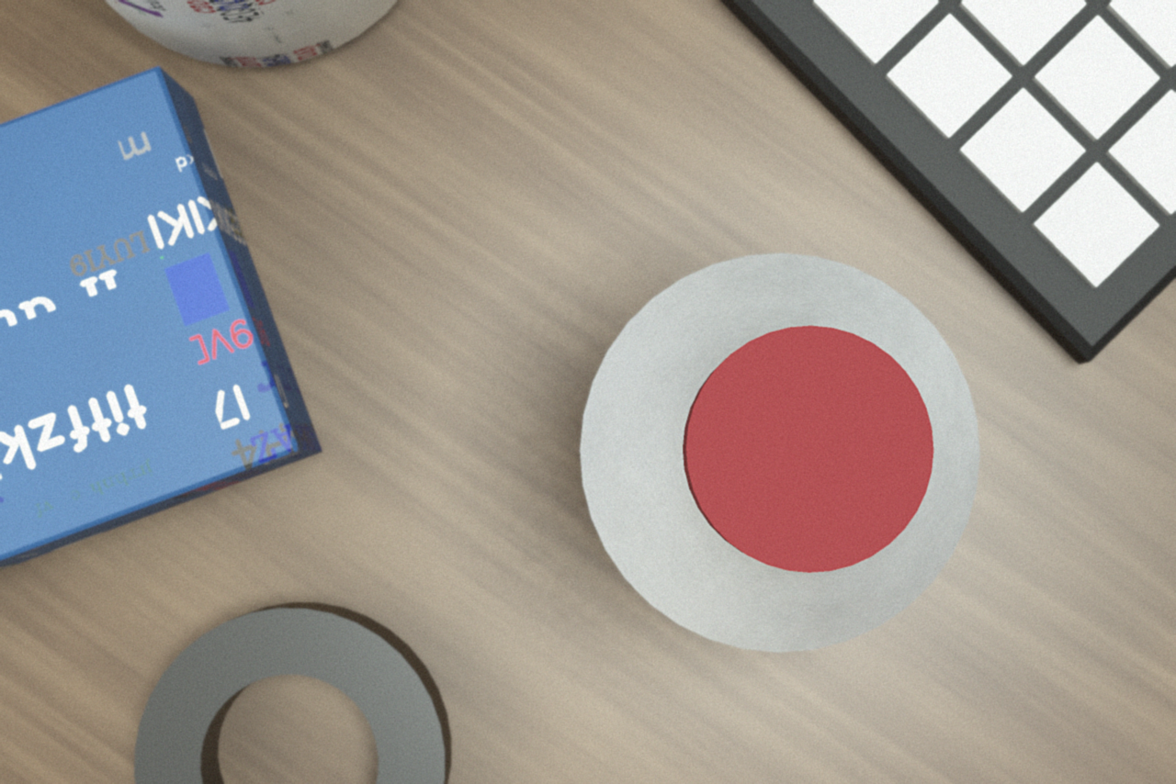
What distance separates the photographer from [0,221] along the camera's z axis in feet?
1.291

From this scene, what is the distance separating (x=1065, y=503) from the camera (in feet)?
1.397

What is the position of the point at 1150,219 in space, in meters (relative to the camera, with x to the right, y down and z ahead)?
(0.102, -0.031, 0.411)

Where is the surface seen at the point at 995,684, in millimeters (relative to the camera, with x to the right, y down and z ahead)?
(76, 55, 425)

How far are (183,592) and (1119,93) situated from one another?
0.644ft

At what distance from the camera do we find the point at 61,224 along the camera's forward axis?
394 millimetres

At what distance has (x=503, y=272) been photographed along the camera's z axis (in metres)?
0.428

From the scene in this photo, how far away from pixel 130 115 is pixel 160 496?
0.066m

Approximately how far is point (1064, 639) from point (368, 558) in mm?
131

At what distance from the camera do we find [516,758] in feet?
1.394

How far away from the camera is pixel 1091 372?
427 mm

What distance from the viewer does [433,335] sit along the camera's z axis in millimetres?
428

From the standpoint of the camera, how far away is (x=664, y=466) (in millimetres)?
299

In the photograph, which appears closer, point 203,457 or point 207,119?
point 203,457

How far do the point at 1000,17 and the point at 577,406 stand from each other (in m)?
0.106

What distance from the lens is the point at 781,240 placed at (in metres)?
0.428

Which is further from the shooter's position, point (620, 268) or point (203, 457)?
point (620, 268)

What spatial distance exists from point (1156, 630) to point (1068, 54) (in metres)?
0.109

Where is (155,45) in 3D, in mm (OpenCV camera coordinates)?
(-82, -66, 430)

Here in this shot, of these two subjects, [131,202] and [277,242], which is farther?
[277,242]

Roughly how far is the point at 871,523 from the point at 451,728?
0.169m
